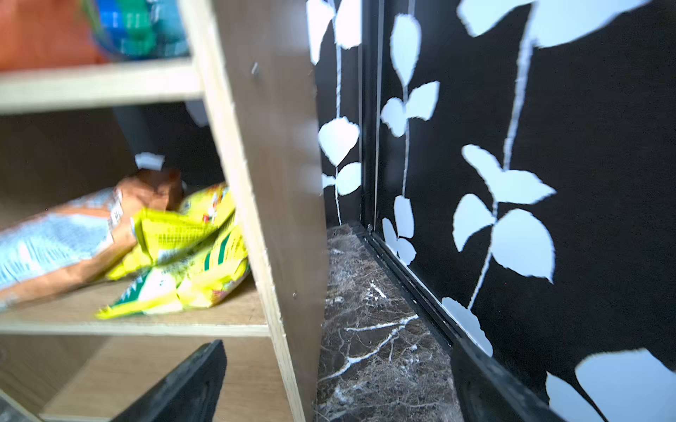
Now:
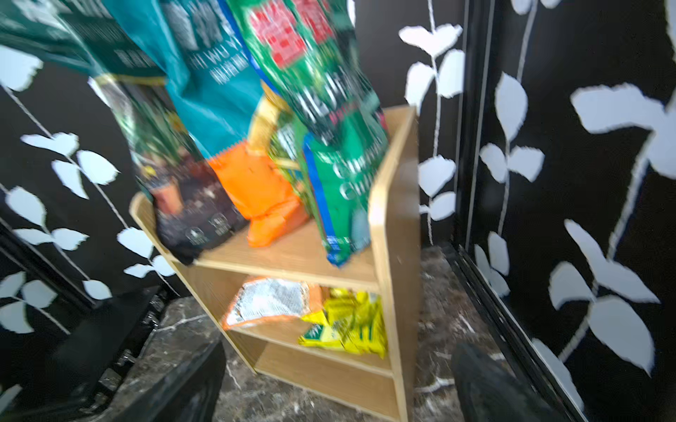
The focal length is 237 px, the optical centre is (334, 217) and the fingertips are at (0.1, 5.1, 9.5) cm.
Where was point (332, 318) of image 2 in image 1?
[155, 245]
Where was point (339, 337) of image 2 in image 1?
[174, 282]
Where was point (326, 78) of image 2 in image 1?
out of view
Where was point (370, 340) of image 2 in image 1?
[221, 262]
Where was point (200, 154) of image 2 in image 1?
out of view
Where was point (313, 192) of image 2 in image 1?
out of view
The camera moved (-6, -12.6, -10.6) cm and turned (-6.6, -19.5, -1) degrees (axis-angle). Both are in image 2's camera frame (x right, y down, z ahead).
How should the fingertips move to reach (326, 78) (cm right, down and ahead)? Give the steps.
In image 1: out of view, so can't triangulate
Estimated depth ≈ 17.4 cm
Right of the camera ≈ -0.6 cm
Down from the camera ≈ -9.5 cm
From the fingertips = (right, down, depth) − fingertips = (-0.6, -9.5, 17.4) − (0.1, 5.1, 9.5) = (-0.7, -14.6, 7.9) cm
Between the fingers? no
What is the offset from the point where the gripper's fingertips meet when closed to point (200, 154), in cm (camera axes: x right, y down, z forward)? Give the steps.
In image 1: out of view, so can't triangulate
Estimated depth ≈ 26.1 cm
Right of the camera ≈ -14.9 cm
Down from the camera ≈ -6.5 cm
From the fingertips = (right, down, depth) − fingertips = (-14.9, -6.5, 26.1) − (0.1, 5.1, 9.5) = (-15.0, -11.6, 16.6) cm
Between the fingers? no
